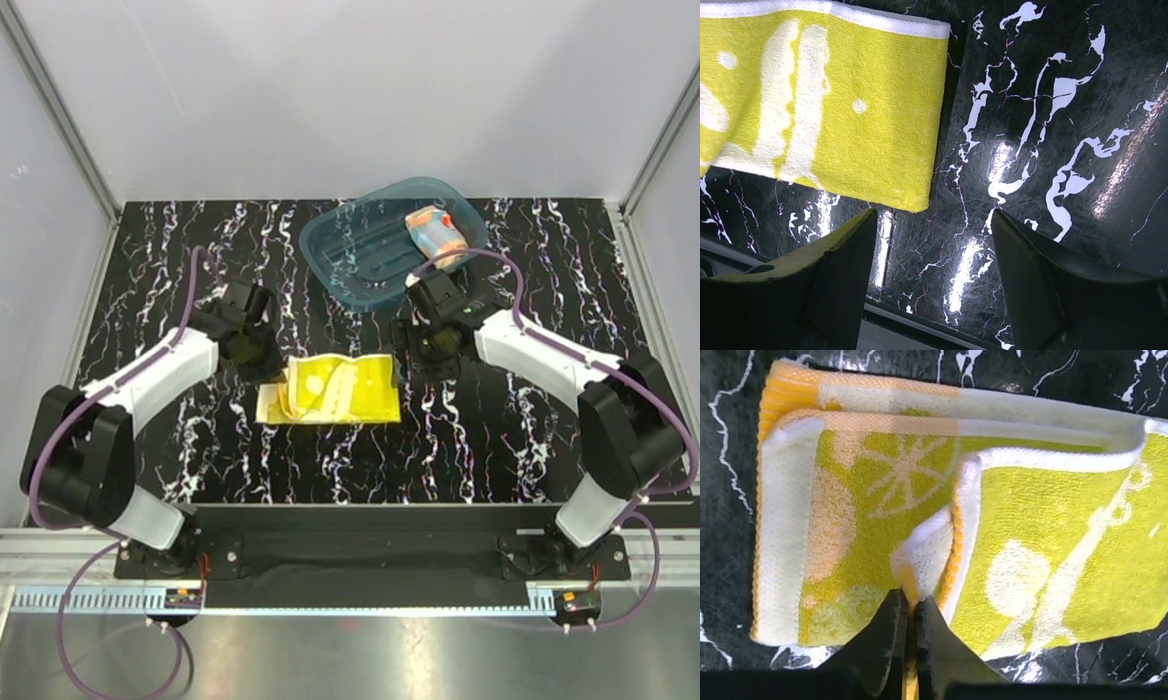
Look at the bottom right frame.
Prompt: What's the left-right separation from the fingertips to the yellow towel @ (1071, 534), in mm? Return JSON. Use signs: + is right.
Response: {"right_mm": 74}

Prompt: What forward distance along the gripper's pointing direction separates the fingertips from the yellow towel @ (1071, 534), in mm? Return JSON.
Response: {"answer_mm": 55}

